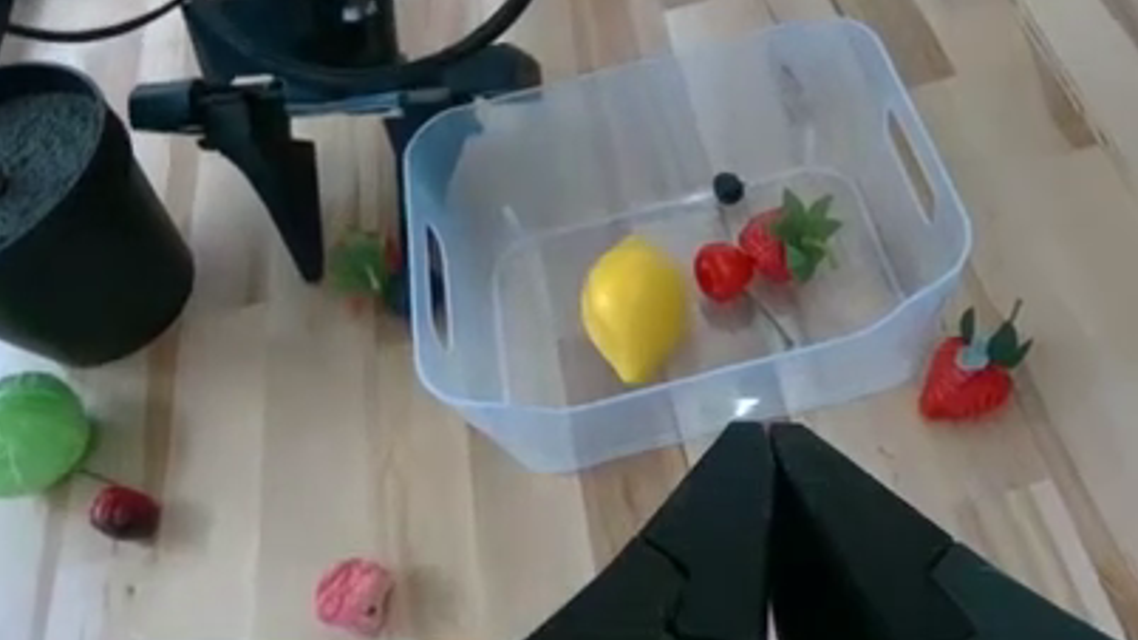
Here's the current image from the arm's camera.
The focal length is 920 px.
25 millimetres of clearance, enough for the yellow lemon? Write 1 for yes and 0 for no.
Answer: 0
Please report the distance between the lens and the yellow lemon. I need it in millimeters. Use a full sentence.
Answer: The range from the camera to the yellow lemon is 358 millimetres.
